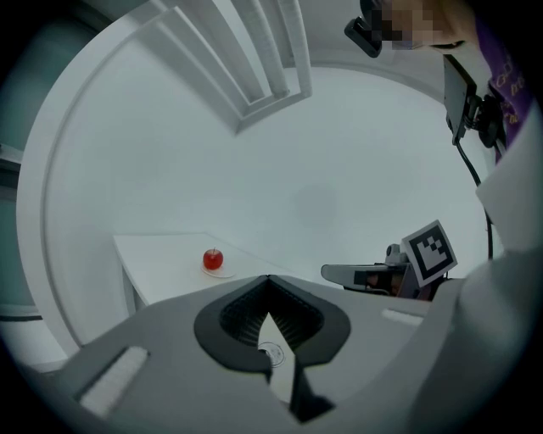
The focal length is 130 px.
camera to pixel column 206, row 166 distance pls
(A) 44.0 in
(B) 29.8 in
B

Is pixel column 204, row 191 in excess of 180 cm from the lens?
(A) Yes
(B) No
B

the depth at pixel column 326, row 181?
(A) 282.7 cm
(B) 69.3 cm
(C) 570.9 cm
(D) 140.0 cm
B

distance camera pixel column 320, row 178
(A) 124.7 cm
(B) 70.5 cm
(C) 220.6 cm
B

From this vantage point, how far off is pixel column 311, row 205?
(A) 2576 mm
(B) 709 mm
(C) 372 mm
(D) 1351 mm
B

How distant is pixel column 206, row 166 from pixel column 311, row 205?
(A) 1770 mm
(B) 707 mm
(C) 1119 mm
B

